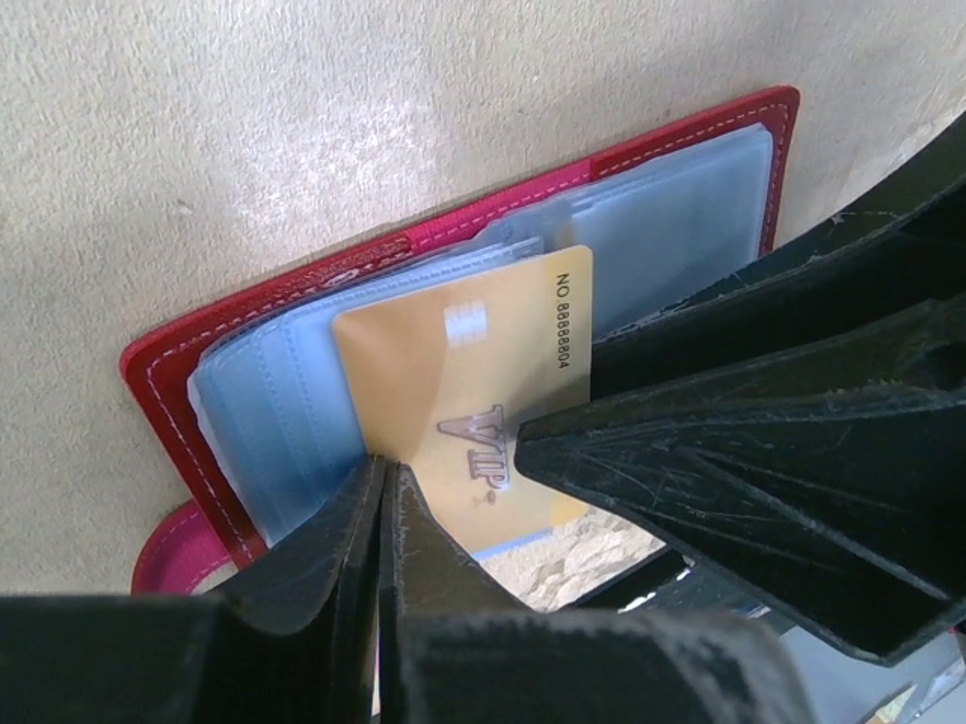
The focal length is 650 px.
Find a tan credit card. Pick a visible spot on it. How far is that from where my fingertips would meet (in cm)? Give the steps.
Where the fingertips would meet: pixel (384, 474), depth ≈ 14.8 cm
Tan credit card: pixel (464, 353), depth ≈ 13.6 cm
Ahead = object depth − fingertip depth = 13.6 − 14.8 = -1.2 cm
Right of the fingertips ≈ 1.7 cm
Down from the fingertips ≈ -2.7 cm
Distance = √(ahead² + right² + down²) = √((-1.2)² + 1.7² + (-2.7)²) = 3.4 cm
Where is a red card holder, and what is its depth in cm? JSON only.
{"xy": [162, 358], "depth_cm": 11.7}
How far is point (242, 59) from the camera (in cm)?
10.0
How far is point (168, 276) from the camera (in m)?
0.112
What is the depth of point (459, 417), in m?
0.145
